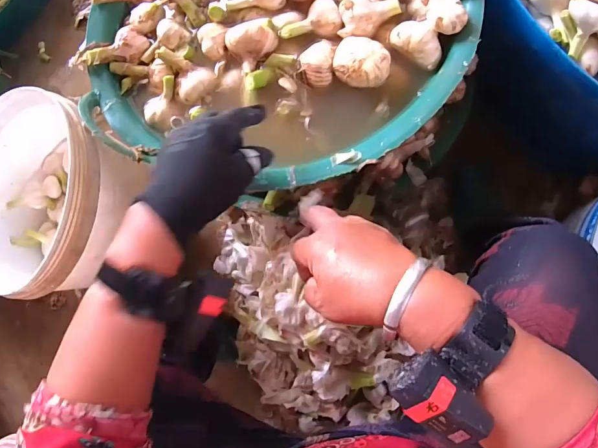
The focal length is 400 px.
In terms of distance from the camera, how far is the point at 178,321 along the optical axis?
29.8 centimetres

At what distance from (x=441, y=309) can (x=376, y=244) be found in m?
0.063

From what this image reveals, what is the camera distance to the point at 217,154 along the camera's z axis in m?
0.304

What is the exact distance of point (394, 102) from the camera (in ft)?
1.339

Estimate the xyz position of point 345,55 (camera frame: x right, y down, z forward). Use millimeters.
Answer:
(51, -181, 399)

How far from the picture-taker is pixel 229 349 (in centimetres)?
67.5

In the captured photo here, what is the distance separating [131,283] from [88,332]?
1.99 inches

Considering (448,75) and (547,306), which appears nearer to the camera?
(547,306)

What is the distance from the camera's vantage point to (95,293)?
0.264m

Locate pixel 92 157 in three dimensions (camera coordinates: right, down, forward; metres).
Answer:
(-0.270, -0.082, 0.466)

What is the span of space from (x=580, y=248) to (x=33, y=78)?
1.326m

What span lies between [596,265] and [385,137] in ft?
0.777

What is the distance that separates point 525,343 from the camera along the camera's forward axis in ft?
0.730

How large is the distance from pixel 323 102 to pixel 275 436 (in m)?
0.388

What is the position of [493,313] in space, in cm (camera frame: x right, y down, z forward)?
(12.3, 5.9, 22.7)

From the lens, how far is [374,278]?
0.815ft

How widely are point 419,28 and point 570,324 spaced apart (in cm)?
32.7

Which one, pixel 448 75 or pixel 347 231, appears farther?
pixel 448 75

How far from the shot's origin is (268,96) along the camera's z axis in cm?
43.1

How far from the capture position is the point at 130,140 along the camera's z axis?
426mm
